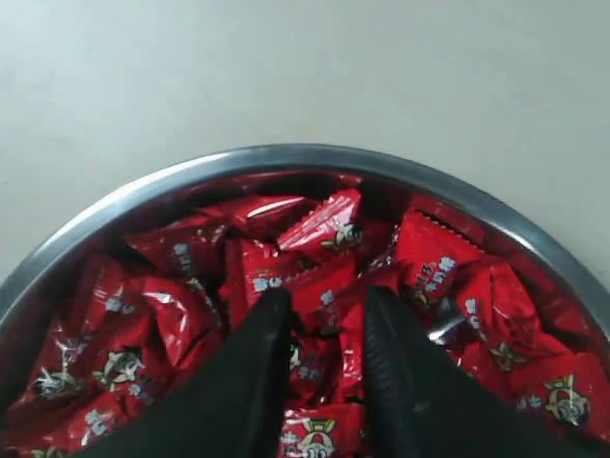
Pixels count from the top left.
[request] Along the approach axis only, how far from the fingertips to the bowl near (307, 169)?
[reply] 5.2 centimeters in the pointing direction.
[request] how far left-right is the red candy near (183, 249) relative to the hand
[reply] Roughly 4.7 centimeters to the left for the red candy near (183, 249).
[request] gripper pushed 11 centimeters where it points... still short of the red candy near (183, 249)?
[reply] No.
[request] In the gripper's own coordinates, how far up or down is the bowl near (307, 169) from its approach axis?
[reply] The gripper's vertical error to the bowl near (307, 169), expressed in its own frame, is 2.0 centimeters up.
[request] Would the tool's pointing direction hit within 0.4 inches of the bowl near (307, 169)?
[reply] No.
